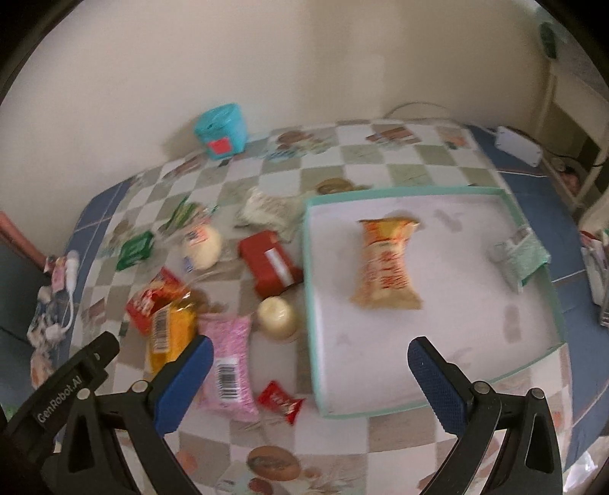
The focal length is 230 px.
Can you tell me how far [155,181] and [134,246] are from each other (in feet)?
0.719

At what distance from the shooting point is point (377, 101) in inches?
14.48

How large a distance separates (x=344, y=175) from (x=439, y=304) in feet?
0.729

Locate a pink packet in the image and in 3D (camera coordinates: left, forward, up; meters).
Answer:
(228, 366), at (0.069, 0.184, -0.085)

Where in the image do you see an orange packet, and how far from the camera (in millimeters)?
(169, 331), 195 millimeters

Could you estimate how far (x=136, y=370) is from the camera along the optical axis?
22.5cm

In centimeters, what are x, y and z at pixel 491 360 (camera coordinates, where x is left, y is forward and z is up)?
(-19.0, 17.4, -9.5)

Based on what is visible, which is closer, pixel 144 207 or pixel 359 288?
pixel 359 288

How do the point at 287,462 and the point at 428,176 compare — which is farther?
the point at 428,176

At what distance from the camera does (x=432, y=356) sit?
8.2 cm

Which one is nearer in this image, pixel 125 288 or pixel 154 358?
pixel 154 358

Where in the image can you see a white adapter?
[520, 145]

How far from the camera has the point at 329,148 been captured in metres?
0.365

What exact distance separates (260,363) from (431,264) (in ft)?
0.692

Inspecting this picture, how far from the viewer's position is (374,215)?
27.7cm

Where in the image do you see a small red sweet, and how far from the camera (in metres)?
(282, 402), 0.181 metres

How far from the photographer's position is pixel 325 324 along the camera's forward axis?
8.82 inches

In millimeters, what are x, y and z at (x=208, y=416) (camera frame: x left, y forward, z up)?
(105, 193, -156)

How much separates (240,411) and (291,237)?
20.2 cm

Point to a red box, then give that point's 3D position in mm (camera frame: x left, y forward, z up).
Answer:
(270, 263), at (39, 239, 5)

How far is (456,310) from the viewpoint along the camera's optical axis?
207 mm

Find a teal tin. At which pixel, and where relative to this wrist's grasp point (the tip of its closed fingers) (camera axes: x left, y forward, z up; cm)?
(223,130), offset (15.2, 21.3, 28.0)

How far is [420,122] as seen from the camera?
37.0cm
